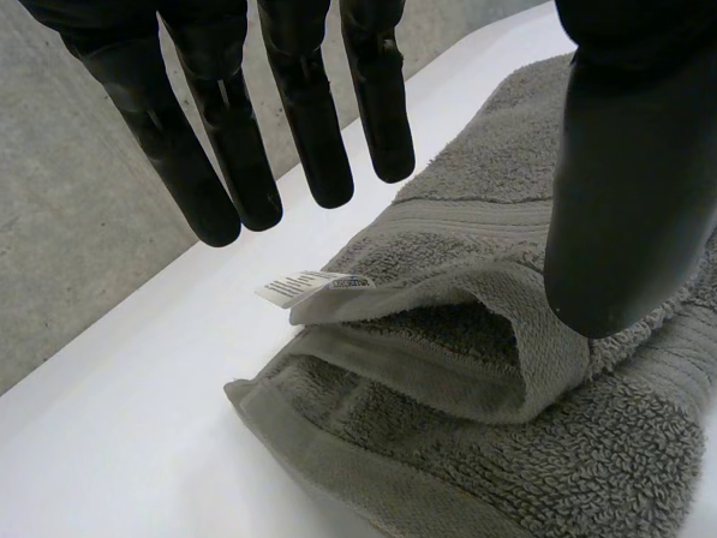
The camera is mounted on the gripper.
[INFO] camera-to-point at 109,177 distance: 58.0 centimetres
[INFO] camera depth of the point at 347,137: 68.9 centimetres
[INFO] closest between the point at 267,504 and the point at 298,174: The point at 267,504
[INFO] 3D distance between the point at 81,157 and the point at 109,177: 3.6 centimetres
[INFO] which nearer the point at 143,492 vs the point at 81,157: The point at 143,492
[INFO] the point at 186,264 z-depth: 58.1 centimetres
